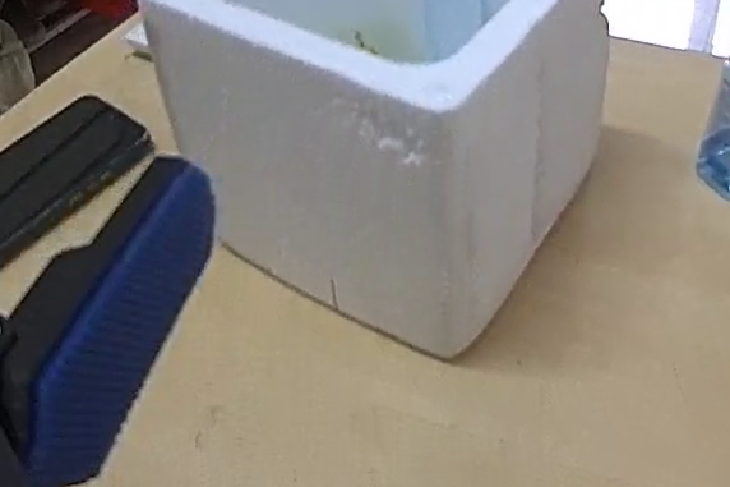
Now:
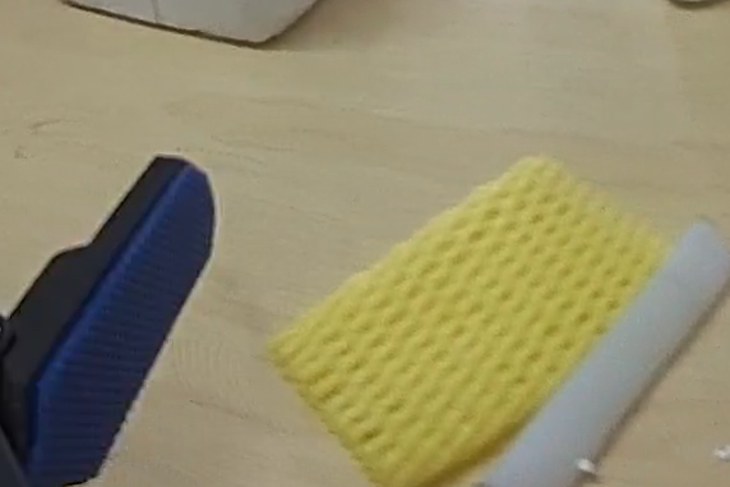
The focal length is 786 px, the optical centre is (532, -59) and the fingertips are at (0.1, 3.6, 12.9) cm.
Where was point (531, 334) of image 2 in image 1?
out of view
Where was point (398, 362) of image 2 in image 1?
out of view
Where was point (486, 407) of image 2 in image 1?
out of view
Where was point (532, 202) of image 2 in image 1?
out of view
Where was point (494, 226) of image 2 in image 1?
out of view
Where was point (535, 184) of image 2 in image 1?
out of view
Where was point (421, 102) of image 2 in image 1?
[604, 452]
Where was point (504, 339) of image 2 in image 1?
out of view
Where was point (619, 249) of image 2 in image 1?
out of view
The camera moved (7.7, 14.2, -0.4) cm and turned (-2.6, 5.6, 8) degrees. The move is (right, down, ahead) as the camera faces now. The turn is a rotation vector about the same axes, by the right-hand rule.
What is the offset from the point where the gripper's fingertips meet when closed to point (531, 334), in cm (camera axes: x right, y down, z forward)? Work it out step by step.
Match in image 1: out of view, so can't triangulate
Estimated depth ~ 19.4 cm
Right of the camera ~ 0.0 cm
Down from the camera ~ 10.6 cm
Offset = (right, down, depth) - fingertips = (0.0, 10.6, 19.4) - (0.1, 3.6, 12.9) = (-0.1, 7.0, 6.5) cm
Between the fingers? no
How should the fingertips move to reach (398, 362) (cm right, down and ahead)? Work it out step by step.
Match in image 1: out of view, so can't triangulate
Estimated depth ~ 18.5 cm
Right of the camera ~ -3.5 cm
Down from the camera ~ 11.2 cm
Offset = (right, down, depth) - fingertips = (-3.5, 11.2, 18.5) - (0.1, 3.6, 12.9) = (-3.6, 7.6, 5.6) cm
Between the fingers? no
